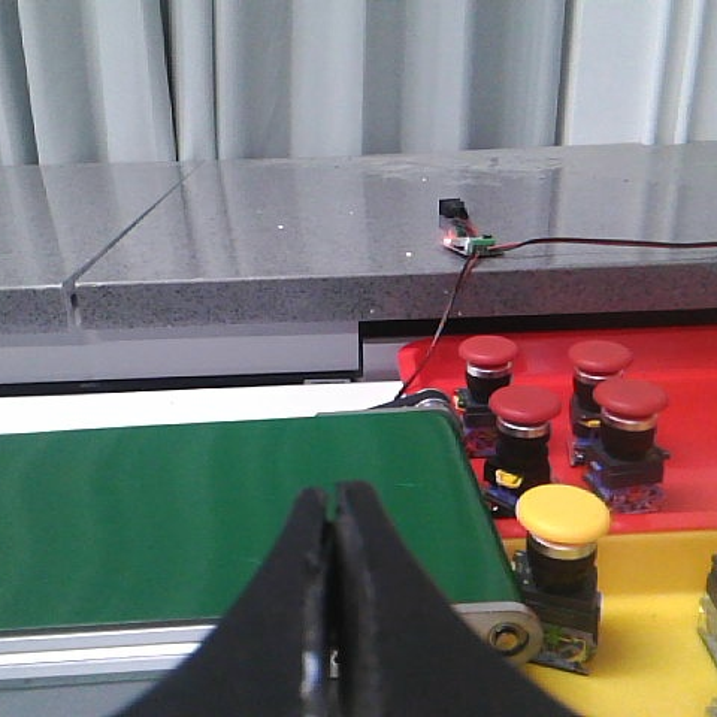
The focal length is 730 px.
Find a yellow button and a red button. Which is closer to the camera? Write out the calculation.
Yellow button: at (562, 514), depth ≈ 30.8 cm
Red button: at (519, 404), depth ≈ 39.8 cm
Compare the depths: 30.8 < 39.8
Closer to the camera: yellow button
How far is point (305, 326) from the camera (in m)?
0.59
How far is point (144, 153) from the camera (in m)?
1.18
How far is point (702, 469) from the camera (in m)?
0.47
